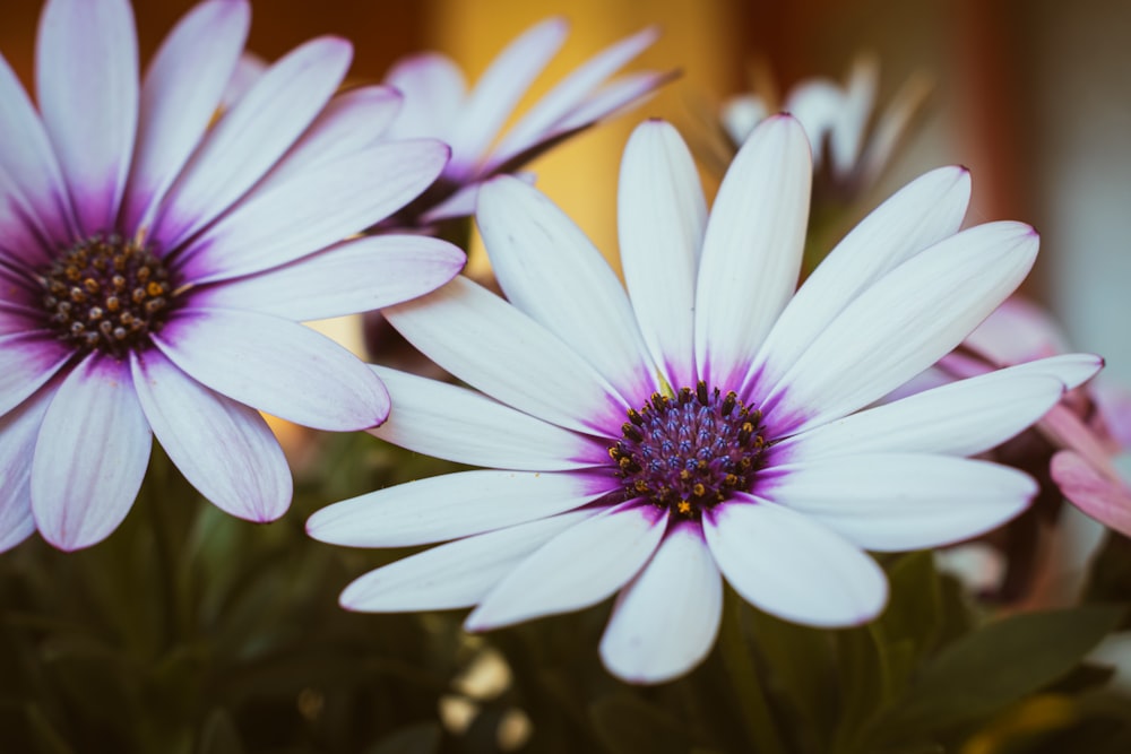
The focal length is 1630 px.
**In this photo, does the flower disc floret at (689, 449) lie less than 31 centimeters from the point the shot was taken from?**
yep

**what depth is the green leaf at (998, 667) at
(Unit: cm) No need to be exact.**
14

**Tell me how far into the scene the white petal at (454, 505) sits, measured from the camera. (Unit: cm) No need to be exact.**
12

**Estimate the camera's range to pixel (803, 381). (Unit: cm) No need to be exact.**
13

**How far away does the purple and white daisy at (698, 405) sit from the point where this was shot, in cm? No need to be exact.**
14

